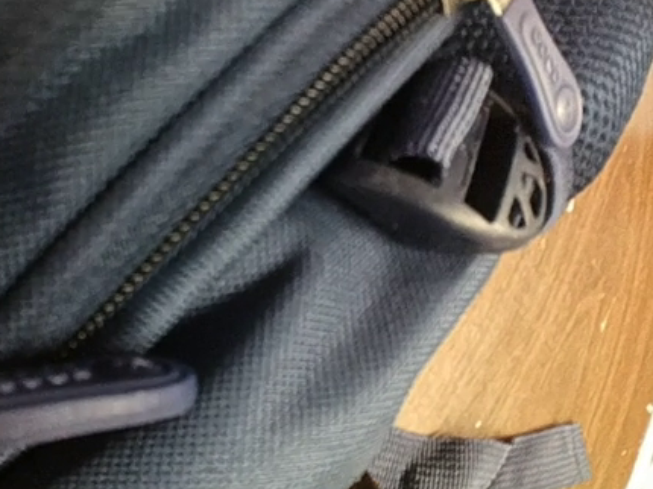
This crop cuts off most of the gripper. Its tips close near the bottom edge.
Input: Camera view: the black buckle seen at (474, 175) left or right of the gripper?
Output: right
Input: For alignment with the zipper seen at (261, 154), how should the TCP move sideways and vertically in the tool frame? Round it.
Output: left: 0 inches, up: 3 inches
